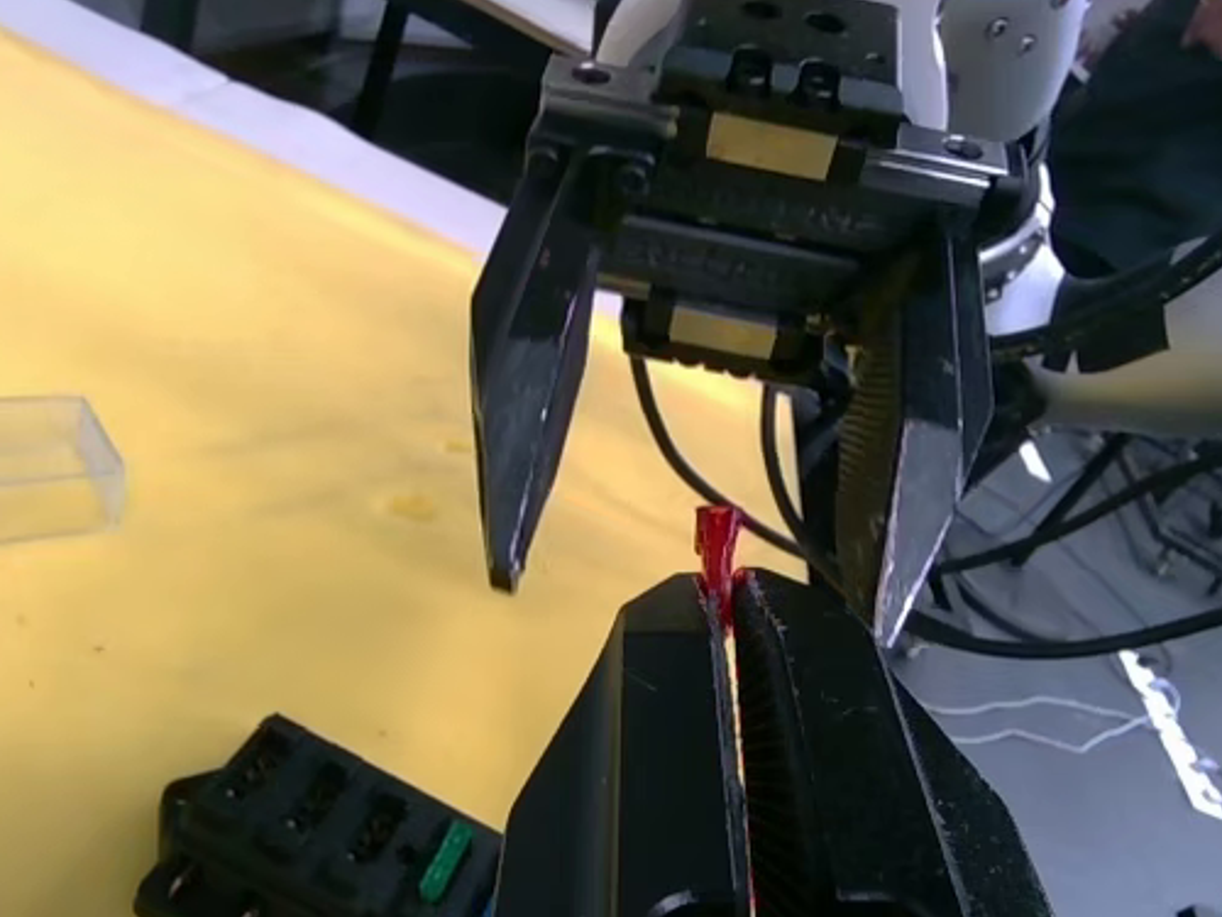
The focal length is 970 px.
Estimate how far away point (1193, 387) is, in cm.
31.0
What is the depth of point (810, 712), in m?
0.070
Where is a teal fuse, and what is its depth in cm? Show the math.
Location: (458, 842)
Endpoints: (425, 902), (464, 825)
Span in pixels = √((464 − 425)² + (902 − 825)²) = 86 px
Physical span ≈ 1.7 cm
Distance = focal length × physical span ÷ span in pixels = 970 × 1.7 ÷ 86 = 19.2 cm
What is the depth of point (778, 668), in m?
0.075
